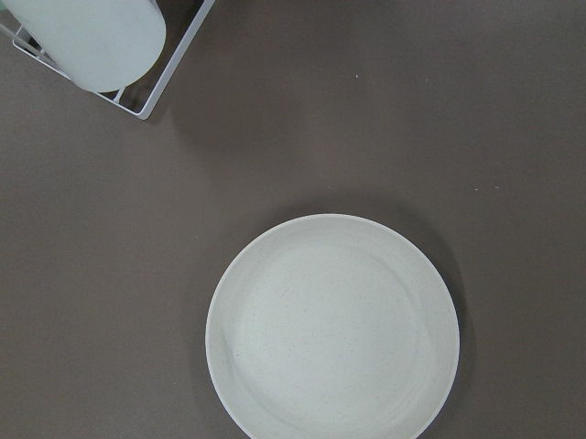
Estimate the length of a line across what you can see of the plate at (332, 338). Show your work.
Actual size ≈ 20.1 cm
Opposite edges: (206, 326), (457, 326)
Apparent size = 457 - 206 = 251 px
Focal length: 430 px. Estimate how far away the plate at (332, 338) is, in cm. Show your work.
Distance from the camera = focal length × actual size / apparent size = 430 × 20.1 / 251 = 34.4 cm
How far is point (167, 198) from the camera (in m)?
0.38
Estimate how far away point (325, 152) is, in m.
0.37
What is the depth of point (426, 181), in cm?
36.9
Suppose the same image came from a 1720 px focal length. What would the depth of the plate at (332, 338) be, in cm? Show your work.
Distance from the camera = focal length × actual size / apparent size = 1720 × 20.1 / 251 = 137.7 cm
